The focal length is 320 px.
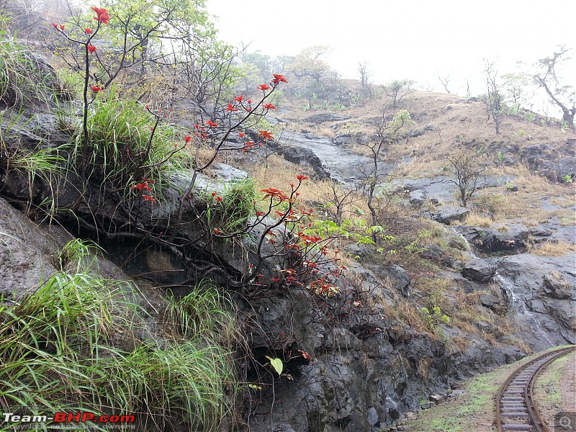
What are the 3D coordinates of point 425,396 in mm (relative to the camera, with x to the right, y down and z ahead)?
(3031, 3986, 7113)

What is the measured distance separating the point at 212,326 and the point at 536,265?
15936 millimetres

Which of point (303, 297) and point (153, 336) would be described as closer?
point (153, 336)

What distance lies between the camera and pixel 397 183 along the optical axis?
75.0 ft

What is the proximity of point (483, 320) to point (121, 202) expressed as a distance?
12.0 metres

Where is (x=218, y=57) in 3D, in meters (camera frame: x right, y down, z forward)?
(-2.10, -4.80, 9.73)

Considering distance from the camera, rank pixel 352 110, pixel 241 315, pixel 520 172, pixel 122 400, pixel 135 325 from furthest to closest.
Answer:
pixel 352 110 → pixel 520 172 → pixel 241 315 → pixel 135 325 → pixel 122 400

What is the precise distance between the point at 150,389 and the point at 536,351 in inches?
541

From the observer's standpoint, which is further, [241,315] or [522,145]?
[522,145]

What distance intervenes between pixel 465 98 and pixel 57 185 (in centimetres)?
4723

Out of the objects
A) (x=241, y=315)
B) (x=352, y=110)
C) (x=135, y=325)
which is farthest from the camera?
(x=352, y=110)

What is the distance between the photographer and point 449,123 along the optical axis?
33.2 meters

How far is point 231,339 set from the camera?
3.24 m

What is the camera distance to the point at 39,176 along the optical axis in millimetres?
2598

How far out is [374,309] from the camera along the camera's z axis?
6.43 metres

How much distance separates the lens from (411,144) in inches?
1228

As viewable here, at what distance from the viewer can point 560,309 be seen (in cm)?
1252

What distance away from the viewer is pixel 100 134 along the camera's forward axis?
2.96m

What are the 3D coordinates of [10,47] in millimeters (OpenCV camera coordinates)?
(-2553, -1546, 2961)

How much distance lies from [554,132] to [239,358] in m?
35.7

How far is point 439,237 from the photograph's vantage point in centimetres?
1405

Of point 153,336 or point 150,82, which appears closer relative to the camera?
point 153,336

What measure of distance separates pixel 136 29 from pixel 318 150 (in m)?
19.0
